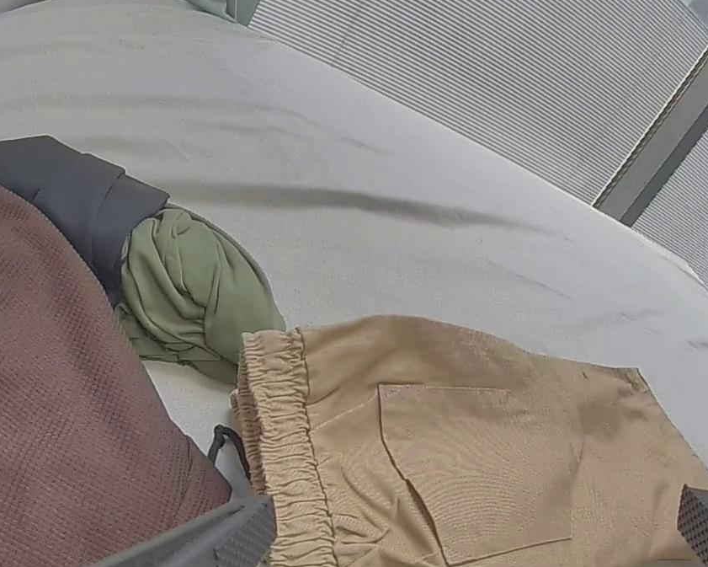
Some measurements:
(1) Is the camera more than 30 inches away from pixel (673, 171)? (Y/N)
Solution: Y
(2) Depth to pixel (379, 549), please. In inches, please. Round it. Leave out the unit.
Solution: 7
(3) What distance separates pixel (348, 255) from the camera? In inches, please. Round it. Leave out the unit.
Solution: 17
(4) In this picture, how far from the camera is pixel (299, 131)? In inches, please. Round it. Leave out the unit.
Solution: 24
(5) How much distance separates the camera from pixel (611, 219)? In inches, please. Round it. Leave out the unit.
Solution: 48
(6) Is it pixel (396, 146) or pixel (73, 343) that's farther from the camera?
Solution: pixel (396, 146)
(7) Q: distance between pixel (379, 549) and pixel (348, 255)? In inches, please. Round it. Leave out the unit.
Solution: 12
